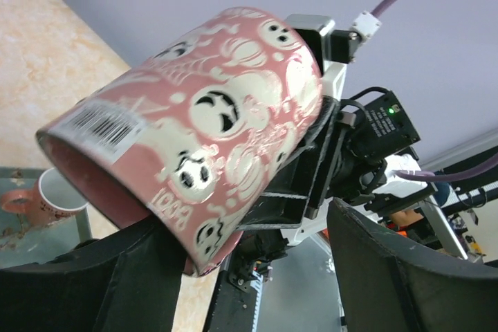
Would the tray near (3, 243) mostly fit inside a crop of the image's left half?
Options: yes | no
yes

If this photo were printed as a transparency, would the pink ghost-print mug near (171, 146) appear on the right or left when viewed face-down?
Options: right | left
right

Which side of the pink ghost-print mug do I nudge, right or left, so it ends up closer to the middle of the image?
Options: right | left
left

